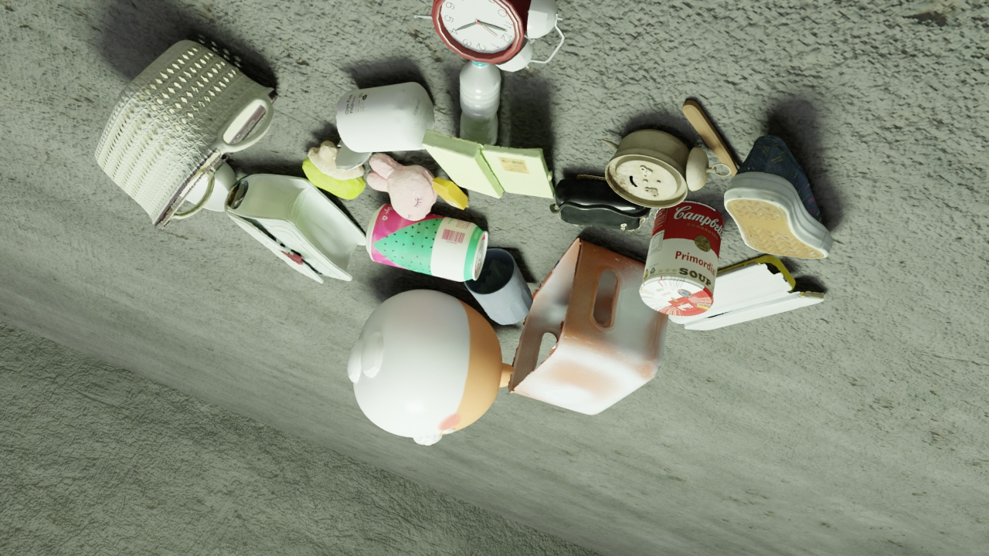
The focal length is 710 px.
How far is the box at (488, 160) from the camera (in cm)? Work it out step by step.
Endpoints: (429, 154), (551, 174)
Real span ≈ 14.7 cm
Span in the image = √((551 − 429)² + (174 − 154)²) = 124 px
Depth = focal length × real span / span in the image = 710 × 14.7 / 124 = 84.2 cm
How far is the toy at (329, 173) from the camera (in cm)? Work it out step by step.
Endpoints: (307, 151), (361, 193)
Real span ≈ 9.3 cm
Span in the image = √((361 − 307)² + (193 − 151)²) = 68 px
Depth = focal length × real span / span in the image = 710 × 9.3 / 68 = 97.1 cm
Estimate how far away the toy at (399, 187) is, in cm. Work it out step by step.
Endpoints: (366, 177), (436, 200)
Real span ≈ 10.1 cm
Span in the image = √((436 − 366)² + (200 − 177)²) = 74 px
Depth = focal length × real span / span in the image = 710 × 10.1 / 74 = 96.9 cm
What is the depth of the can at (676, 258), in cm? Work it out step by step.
Endpoints: (689, 201), (673, 316)
Real span ≈ 14.3 cm
Span in the image = √((689 − 673)² + (316 − 201)²) = 116 px
Depth = focal length × real span / span in the image = 710 × 14.3 / 116 = 87.5 cm
